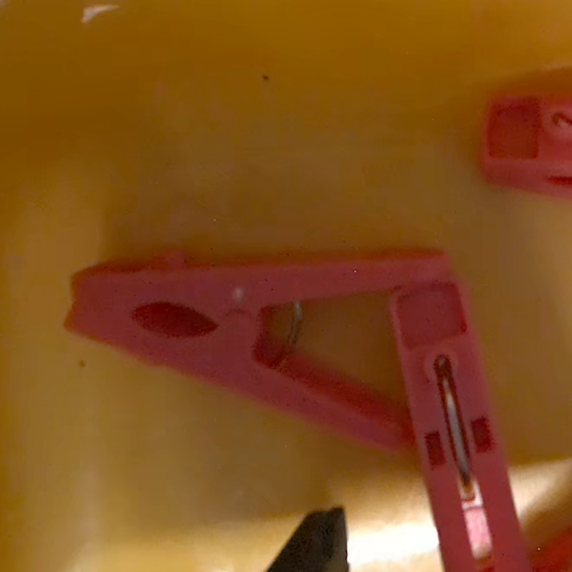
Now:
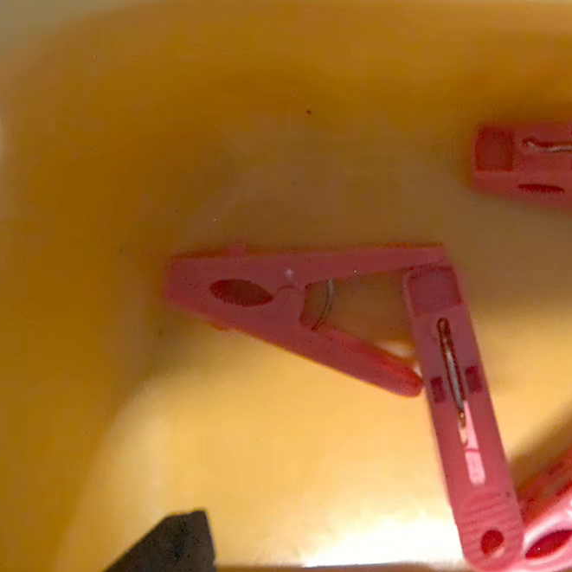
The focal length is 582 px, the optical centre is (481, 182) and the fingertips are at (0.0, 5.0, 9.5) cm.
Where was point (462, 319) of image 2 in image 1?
[467, 354]
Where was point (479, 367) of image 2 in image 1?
[488, 417]
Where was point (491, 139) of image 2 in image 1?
[509, 115]
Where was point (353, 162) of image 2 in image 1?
[325, 149]
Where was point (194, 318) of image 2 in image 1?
[113, 356]
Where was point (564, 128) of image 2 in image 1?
out of view
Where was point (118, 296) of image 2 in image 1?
[7, 327]
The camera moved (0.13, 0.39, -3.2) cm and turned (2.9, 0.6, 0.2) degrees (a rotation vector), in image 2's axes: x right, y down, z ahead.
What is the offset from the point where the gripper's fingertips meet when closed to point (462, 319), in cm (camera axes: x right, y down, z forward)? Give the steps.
In image 1: (467, 354)
Lens distortion: small
Corrected for the turn = (467, 354) rotated by (-2.9, -0.6, -0.2) degrees = (461, 387)
Parallax in y = 387 - 319 = 68 px
Pixels from centre = 387 - 182 = 205 px
Depth = (focal length * move down - pixels from centre * move ahead) / parallax = (582 * 0.39 - 205 * (-3.2)) / 68 = (226.98 - (-656)) / 68 = 882.98 / 68 = 13.0 cm
Right of the camera ≈ -0.4 cm
Down from the camera ≈ 2.8 cm
Offset = (right, down, depth) - fingertips = (-0.4, 2.8, 13.0) - (0.0, 5.0, 9.5) = (-0.4, -2.2, 3.5) cm
If I closed now, would that point be between the fingertips? no
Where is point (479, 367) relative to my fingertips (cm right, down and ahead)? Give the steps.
In image 1: (488, 417)
Lens distortion: small
Corrected for the turn = (488, 417) rotated by (-2.9, -0.6, -0.2) degrees = (483, 452)
Parallax in y = 452 - 367 = 85 px
Pixels from centre = 452 - 182 = 270 px
Depth = (focal length * move down - pixels from centre * move ahead) / parallax = (582 * 0.39 - 270 * (-3.2)) / 85 = (226.98 - (-864)) / 85 = 1090.98 / 85 = 12.8 cm
Right of the camera ≈ 0.0 cm
Down from the camera ≈ 3.8 cm
Offset = (right, down, depth) - fingertips = (0.0, 3.8, 12.8) - (0.0, 5.0, 9.5) = (0.0, -1.2, 3.3) cm
If I closed now, would that point be between the fingertips? no
